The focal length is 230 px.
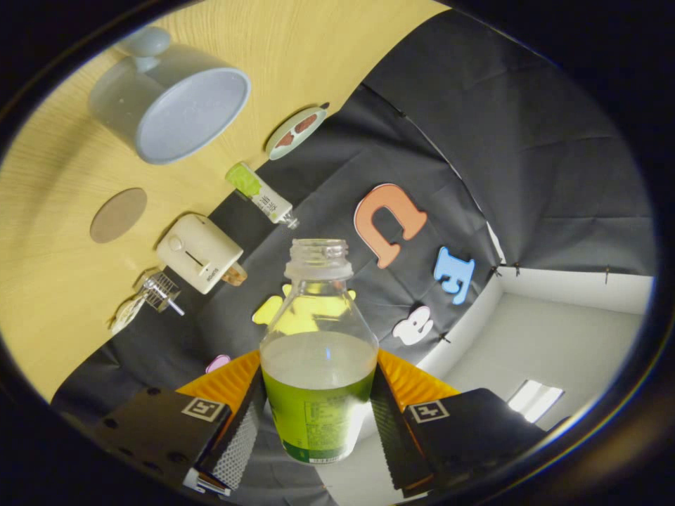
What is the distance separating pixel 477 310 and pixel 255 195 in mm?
1531

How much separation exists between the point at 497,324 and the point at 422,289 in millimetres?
883

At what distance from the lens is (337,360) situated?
9.2 centimetres

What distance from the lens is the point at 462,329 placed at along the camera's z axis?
1.273 m

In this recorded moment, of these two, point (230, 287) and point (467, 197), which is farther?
point (467, 197)

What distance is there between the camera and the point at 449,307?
3.752 ft

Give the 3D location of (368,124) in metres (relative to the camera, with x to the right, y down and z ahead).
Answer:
(0.128, -0.562, 0.723)

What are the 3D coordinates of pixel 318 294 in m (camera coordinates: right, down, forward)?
(-0.009, 0.022, 0.105)

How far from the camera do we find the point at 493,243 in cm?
114.3

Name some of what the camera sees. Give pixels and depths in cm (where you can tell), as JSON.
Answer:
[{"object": "cup", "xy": [169, 102]}, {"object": "table", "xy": [48, 281]}, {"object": "bottle", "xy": [318, 365], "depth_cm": 9.0}]

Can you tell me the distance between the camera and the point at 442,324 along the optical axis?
1161 mm

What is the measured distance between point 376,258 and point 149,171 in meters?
0.800

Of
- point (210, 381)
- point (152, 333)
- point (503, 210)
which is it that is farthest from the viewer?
point (503, 210)

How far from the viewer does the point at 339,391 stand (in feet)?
0.287

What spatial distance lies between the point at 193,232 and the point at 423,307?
105.2cm

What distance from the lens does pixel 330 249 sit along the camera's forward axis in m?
0.106

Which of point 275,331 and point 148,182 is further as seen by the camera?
point 148,182

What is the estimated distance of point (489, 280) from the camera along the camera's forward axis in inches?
48.54
